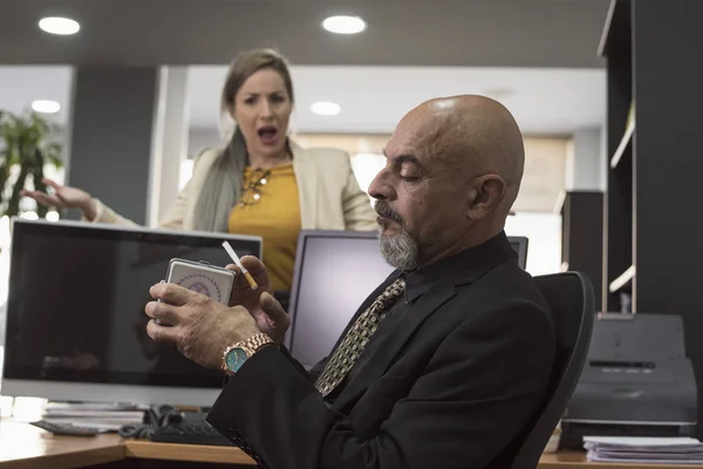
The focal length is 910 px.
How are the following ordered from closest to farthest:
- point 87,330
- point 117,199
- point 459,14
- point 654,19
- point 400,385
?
point 400,385 → point 87,330 → point 654,19 → point 459,14 → point 117,199

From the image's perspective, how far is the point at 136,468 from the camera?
1952 mm

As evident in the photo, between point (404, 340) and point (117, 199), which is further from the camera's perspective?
point (117, 199)

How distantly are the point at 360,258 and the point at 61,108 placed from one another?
22.0ft

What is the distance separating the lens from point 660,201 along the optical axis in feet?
7.50

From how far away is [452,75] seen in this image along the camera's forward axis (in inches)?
262

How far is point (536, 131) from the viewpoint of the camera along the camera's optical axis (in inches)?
313

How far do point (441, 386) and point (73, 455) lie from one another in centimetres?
71

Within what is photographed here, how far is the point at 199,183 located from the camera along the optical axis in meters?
2.37

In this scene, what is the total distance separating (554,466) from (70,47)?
434 centimetres

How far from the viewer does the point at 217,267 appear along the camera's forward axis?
139 centimetres

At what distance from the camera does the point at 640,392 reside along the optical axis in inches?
74.2

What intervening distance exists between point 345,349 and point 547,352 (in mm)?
323

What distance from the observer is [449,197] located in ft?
4.10

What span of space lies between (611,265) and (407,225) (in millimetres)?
1980

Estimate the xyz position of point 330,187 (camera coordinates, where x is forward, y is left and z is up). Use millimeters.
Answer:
(2338, 52, 121)

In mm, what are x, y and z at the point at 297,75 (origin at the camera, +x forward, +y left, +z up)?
(6727, 401, 1168)

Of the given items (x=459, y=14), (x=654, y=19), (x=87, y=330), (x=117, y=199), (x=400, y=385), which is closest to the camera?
(x=400, y=385)

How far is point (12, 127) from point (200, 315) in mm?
5581

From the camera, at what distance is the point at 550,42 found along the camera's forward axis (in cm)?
476

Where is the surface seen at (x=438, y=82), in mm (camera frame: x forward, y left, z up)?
(6848, -654, 1137)

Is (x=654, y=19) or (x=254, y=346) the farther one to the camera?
(x=654, y=19)

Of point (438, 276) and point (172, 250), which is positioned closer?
point (438, 276)
